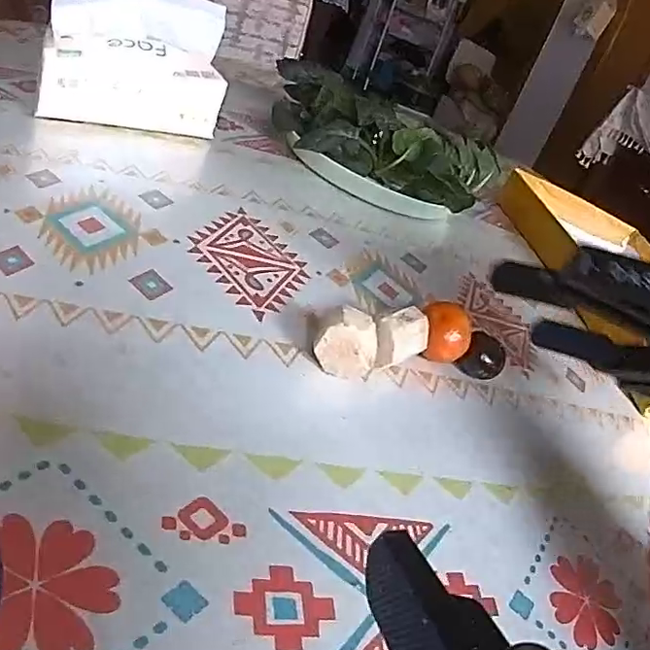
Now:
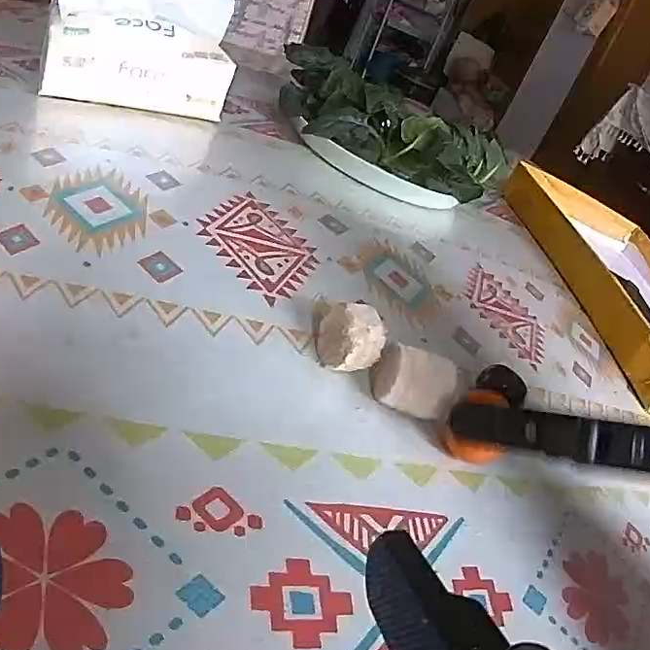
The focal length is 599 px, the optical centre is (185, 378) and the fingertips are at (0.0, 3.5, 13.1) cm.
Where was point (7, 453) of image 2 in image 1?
[0, 466]
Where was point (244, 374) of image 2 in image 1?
[231, 387]
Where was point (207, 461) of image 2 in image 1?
[193, 472]
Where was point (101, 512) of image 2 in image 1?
[90, 522]
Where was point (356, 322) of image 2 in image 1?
[344, 335]
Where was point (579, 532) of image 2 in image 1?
[567, 538]
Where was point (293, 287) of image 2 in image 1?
[282, 301]
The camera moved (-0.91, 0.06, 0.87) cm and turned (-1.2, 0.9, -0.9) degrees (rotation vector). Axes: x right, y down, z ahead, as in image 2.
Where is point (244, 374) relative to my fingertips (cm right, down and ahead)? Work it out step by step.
Same point in image 1: (231, 387)
Lens distortion: small
Without the rotation = (231, 387) rotated by (1.2, -0.9, 0.9) degrees = (221, 375)
Shift in x = 221 - 244 = -23 px
Pixels from centre = 221 - 185 = 36 px
Depth = (focal length × move right - pixels from centre × move ahead) / shift = (599 × (-0.91) - 36 × 0.87) / (-23) = (-545.09 - 31.32) / (-23) = -576.41 / (-23) = 25.1 cm
Right of the camera = (x - centre x) × depth / focal length = (244 - 185) × 25.1 / 599 = 2.5 cm
Down from the camera = (y - centre y) × depth / focal length = (374 - 378) × 25.1 / 599 = -0.2 cm
Offset = (right, down, depth) - fingertips = (2.5, -0.2, 25.1) - (0.0, 3.5, 13.1) = (2.5, -3.7, 12.0) cm
If I closed now, would that point be between the fingertips? no
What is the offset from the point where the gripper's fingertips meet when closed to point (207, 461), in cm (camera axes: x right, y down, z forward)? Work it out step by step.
Same point in image 1: (193, 472)
Lens distortion: small
Without the rotation = (193, 472) rotated by (1.2, -0.9, 0.9) degrees = (182, 459)
Shift in x = 182 - 207 = -25 px
Pixels from centre = 182 - 185 = -3 px
Depth = (focal length × move right - pixels from centre × move ahead) / shift = (599 × (-0.91) - (-3) × 0.87) / (-25) = (-545.09 - (-2.61)) / (-25) = -542.48 / (-25) = 21.7 cm
Right of the camera = (x - centre x) × depth / focal length = (207 - 185) × 21.7 / 599 = 0.8 cm
Down from the camera = (y - centre y) × depth / focal length = (461 - 378) × 21.7 / 599 = 3.0 cm
Offset = (right, down, depth) - fingertips = (0.8, 3.0, 21.7) - (0.0, 3.5, 13.1) = (0.8, -0.5, 8.6) cm
If I closed now, would that point be between the fingertips? no
